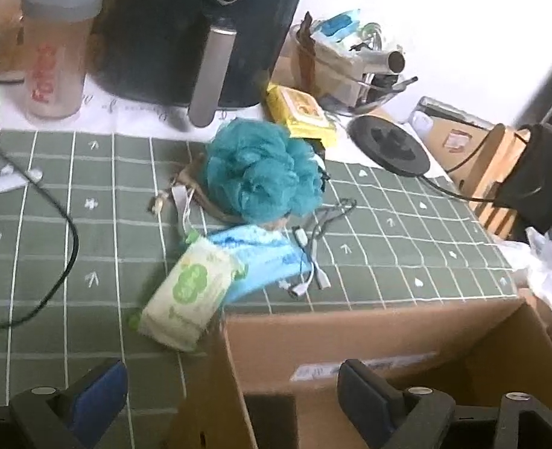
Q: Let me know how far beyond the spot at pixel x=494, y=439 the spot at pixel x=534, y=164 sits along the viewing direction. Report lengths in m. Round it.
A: 0.68 m
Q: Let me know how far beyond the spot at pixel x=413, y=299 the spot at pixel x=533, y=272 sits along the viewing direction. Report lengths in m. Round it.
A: 0.21 m
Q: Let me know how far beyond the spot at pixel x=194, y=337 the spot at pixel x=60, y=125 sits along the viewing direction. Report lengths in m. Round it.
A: 0.14 m
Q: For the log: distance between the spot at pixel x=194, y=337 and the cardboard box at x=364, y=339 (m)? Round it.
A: 0.16 m
